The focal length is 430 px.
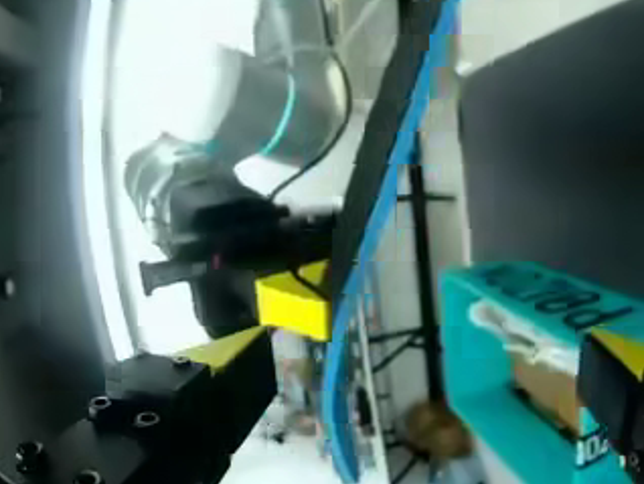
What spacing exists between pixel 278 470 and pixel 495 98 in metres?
3.686

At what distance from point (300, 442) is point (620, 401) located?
3868 mm

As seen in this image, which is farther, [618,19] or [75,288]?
[75,288]

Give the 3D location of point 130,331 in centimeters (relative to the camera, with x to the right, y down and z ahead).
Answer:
(-159.9, 76.1, 323.7)

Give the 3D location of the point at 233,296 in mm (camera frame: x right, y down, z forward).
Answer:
(-61, 38, 288)

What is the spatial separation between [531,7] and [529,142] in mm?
1409

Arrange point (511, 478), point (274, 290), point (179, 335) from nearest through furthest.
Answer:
point (274, 290)
point (511, 478)
point (179, 335)

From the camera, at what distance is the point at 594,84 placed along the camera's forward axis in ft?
1.520

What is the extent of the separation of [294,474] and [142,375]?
154.04 inches

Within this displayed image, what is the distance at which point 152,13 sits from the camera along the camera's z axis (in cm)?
276.5

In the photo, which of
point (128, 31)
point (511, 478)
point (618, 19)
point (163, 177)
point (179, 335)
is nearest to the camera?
point (163, 177)

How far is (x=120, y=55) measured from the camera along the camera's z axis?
2.800 m

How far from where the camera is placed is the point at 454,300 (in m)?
0.752

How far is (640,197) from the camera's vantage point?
0.416m

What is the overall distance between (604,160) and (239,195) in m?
0.472

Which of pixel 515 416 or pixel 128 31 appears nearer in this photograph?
pixel 515 416

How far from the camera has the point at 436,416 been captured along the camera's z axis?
3.219 m

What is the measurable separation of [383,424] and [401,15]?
342.1 cm

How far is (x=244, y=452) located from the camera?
11.533ft

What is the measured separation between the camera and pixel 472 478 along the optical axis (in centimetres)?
285.9

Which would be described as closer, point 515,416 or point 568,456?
point 568,456

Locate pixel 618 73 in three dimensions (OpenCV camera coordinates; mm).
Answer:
(368, -207, 413)

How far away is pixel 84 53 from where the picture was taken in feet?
7.832
